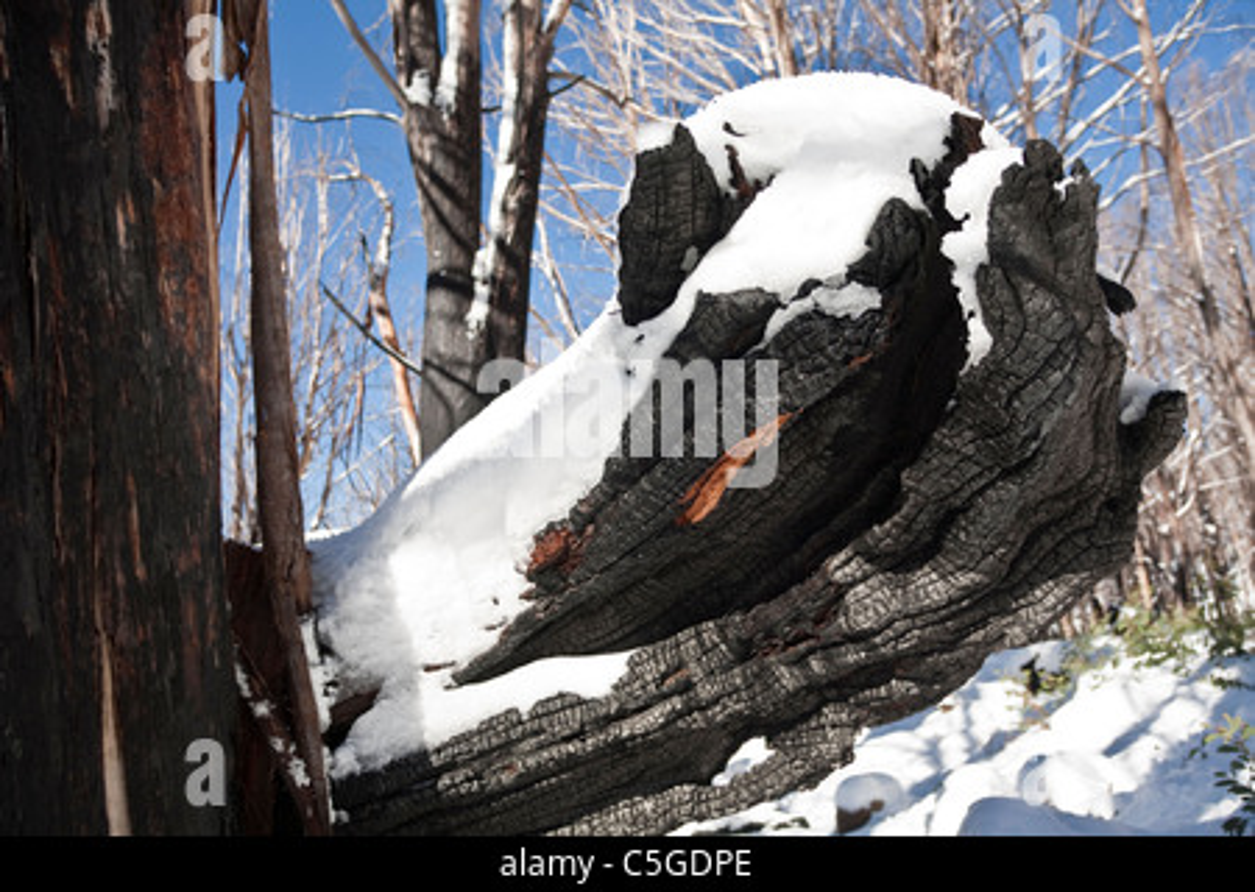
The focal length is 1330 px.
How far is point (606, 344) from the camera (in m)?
2.20
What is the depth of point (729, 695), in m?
2.19
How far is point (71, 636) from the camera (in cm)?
172.7
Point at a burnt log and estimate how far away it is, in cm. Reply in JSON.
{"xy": [812, 547], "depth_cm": 218.9}
